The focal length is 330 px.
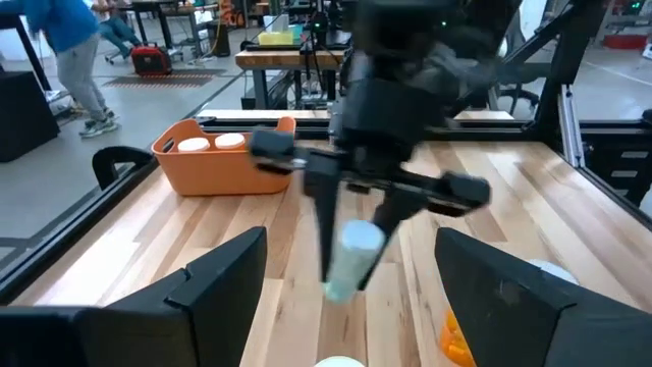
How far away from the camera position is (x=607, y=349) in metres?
0.049

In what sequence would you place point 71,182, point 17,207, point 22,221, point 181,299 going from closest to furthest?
point 181,299, point 22,221, point 17,207, point 71,182

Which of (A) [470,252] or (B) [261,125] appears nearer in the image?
(A) [470,252]

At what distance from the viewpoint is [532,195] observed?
481 millimetres

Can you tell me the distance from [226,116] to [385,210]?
619mm

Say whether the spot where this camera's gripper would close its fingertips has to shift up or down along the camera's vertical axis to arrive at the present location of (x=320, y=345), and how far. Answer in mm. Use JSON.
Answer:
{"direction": "down", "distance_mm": 119}

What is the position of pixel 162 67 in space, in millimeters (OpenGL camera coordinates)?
(-2315, 1657, -4580)

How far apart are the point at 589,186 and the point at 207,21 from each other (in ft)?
18.989

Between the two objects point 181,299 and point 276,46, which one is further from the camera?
point 276,46

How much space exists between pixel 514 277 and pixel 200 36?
6063 millimetres

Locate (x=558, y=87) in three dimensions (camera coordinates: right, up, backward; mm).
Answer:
(413, 178, -585)

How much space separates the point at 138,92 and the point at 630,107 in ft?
16.941

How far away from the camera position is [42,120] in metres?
2.745

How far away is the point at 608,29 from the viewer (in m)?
4.710

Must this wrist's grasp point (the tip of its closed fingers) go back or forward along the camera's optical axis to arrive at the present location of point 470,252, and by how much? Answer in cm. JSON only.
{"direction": "back", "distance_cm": 2.4}

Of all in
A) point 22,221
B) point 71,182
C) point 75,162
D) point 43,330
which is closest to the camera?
point 43,330

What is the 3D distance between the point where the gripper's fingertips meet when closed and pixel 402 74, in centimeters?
13.6

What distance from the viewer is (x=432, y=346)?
0.284m

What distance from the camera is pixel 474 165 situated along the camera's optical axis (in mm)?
562

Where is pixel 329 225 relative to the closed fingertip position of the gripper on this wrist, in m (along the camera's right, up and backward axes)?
(-0.009, -0.006, -0.101)

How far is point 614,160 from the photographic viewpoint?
638 millimetres

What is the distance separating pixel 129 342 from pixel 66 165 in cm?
307.1

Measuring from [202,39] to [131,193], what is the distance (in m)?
5.563

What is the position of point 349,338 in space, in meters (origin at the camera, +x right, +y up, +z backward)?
(0.019, -0.135, -0.292)

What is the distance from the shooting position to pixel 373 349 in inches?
11.17

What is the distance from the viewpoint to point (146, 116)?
327.3 cm

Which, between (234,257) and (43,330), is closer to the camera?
(43,330)
